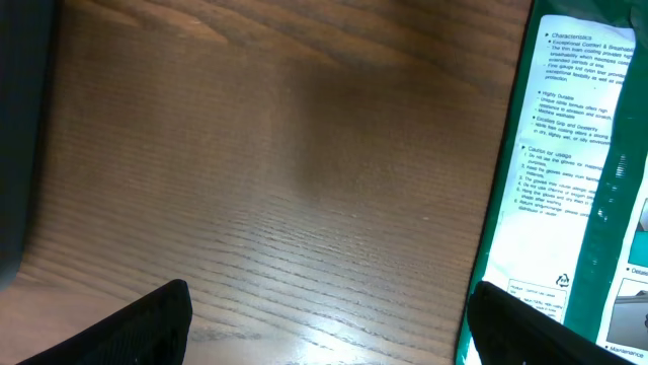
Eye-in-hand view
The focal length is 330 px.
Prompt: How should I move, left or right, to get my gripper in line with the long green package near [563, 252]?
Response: Right

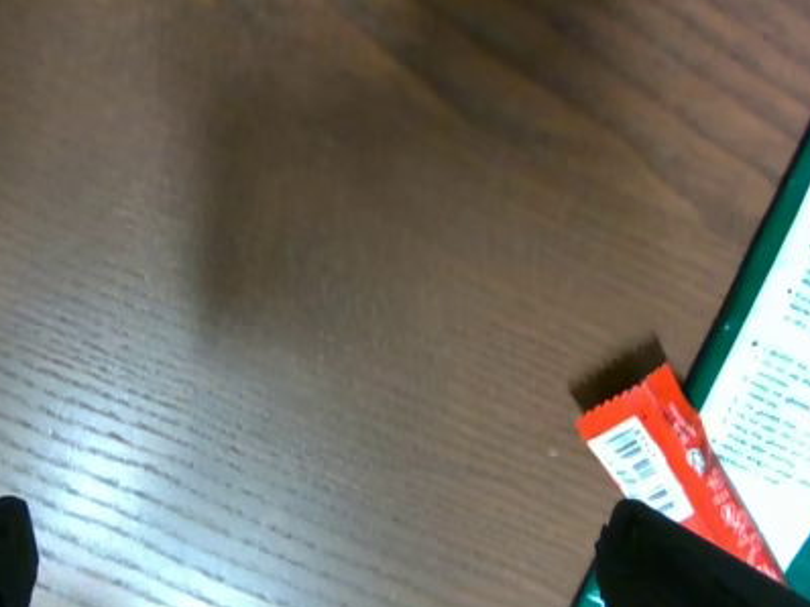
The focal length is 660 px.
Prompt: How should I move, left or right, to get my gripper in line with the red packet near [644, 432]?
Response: Right

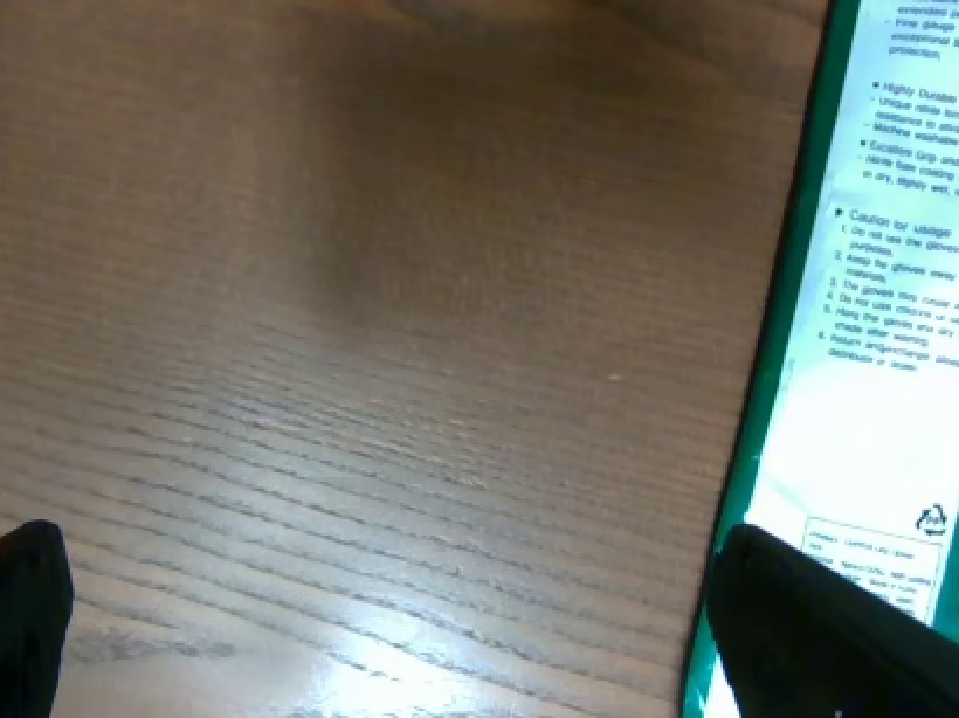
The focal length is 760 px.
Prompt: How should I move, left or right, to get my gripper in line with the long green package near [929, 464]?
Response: Right

